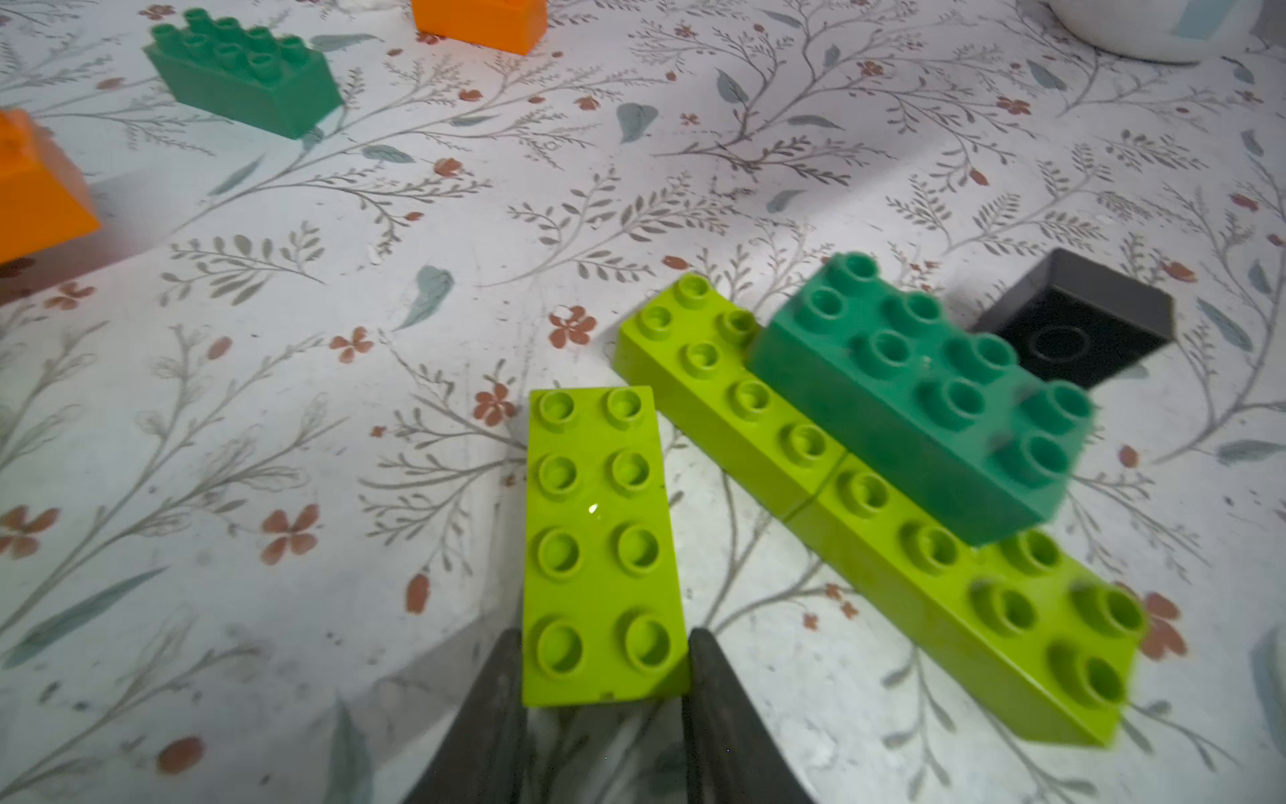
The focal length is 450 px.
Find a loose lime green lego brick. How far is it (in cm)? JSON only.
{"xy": [602, 544], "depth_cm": 9.5}
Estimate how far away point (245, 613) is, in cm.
9.9
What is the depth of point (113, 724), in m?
0.088
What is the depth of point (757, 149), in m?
0.197
